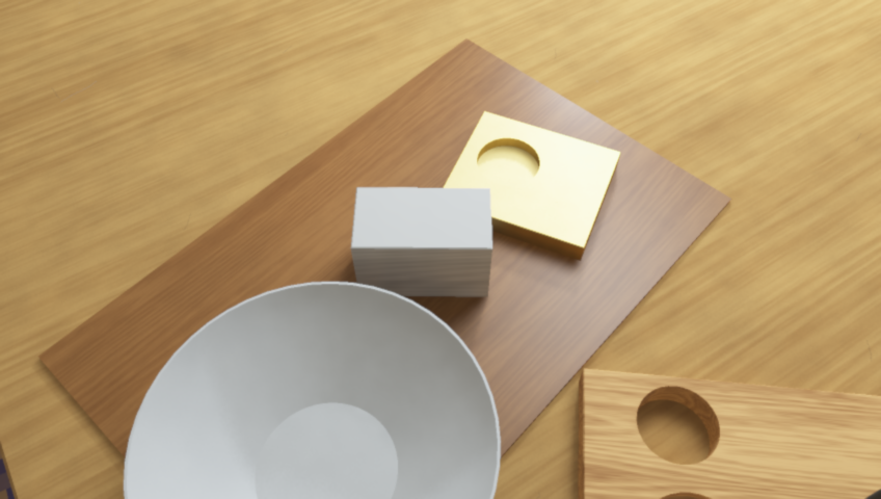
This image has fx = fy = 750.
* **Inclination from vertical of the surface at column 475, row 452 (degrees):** 45 degrees
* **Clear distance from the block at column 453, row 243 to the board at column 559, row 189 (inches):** 0.3 inches
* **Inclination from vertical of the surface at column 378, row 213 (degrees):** 90 degrees
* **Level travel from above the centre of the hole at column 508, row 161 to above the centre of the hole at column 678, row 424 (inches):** 7.0 inches
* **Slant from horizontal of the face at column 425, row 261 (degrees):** 90 degrees
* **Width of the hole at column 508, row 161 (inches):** 1.5 inches
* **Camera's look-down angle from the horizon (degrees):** 56 degrees
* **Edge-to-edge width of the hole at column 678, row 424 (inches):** 1.5 inches
